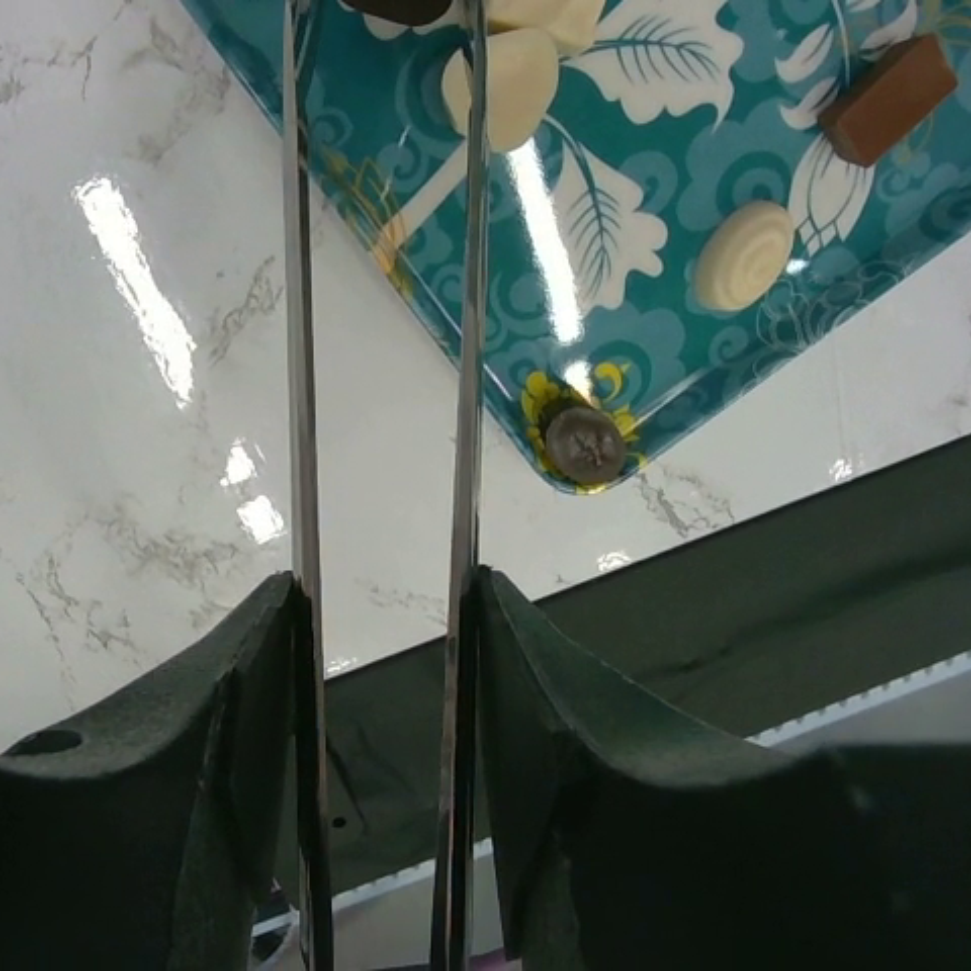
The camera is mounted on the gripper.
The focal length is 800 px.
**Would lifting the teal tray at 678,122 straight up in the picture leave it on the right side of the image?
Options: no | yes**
yes

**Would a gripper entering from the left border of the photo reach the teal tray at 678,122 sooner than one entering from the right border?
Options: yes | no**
no

